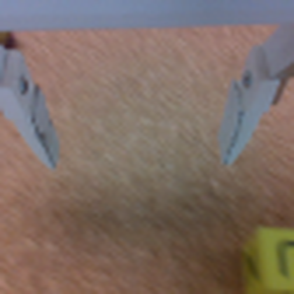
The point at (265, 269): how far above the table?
3.4 cm
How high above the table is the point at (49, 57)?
0.0 cm
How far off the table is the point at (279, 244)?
3.4 cm
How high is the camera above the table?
23.3 cm
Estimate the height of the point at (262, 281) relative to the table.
3.0 cm
